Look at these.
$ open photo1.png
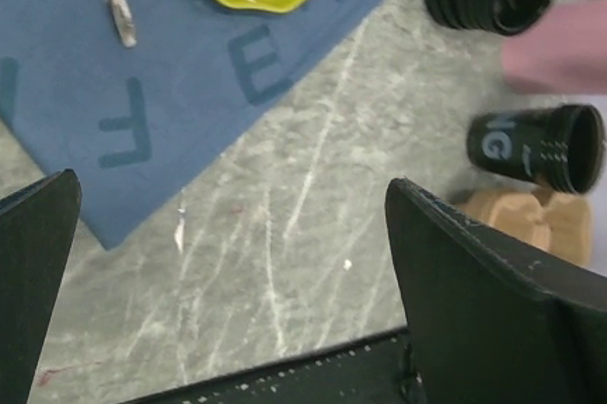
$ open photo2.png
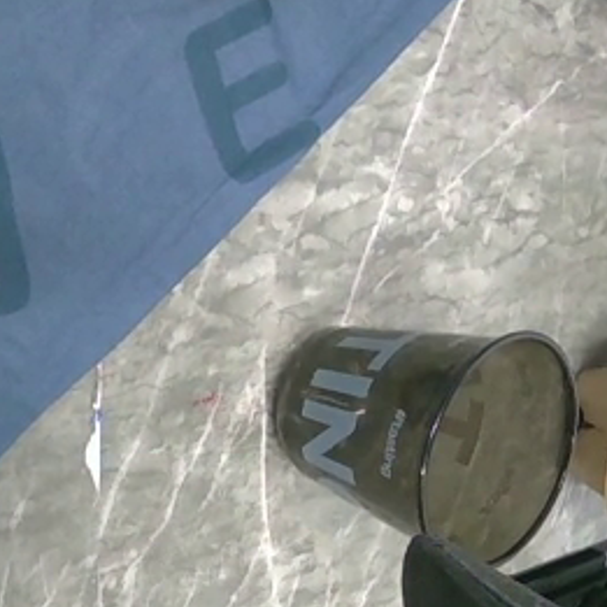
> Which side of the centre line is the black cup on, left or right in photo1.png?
right
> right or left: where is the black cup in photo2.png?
right
